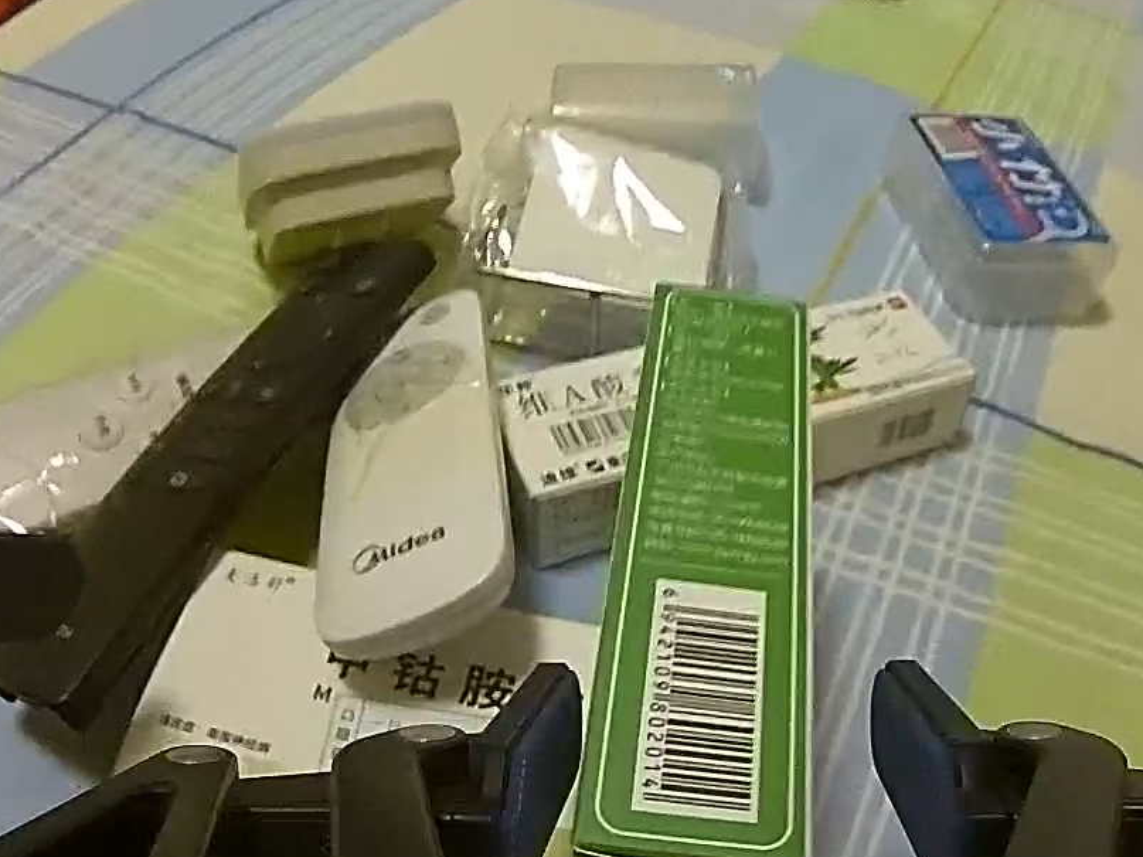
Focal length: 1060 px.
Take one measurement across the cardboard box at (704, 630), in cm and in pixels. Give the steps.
Physical size ~ 2.9 cm
Edge pixels: (602, 629), (808, 633)
Apparent size = sqrt((808 - 602)**2 + (633 - 629)**2) = 206 px
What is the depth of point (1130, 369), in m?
0.329
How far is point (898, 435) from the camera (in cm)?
28.0
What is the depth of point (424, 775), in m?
0.093
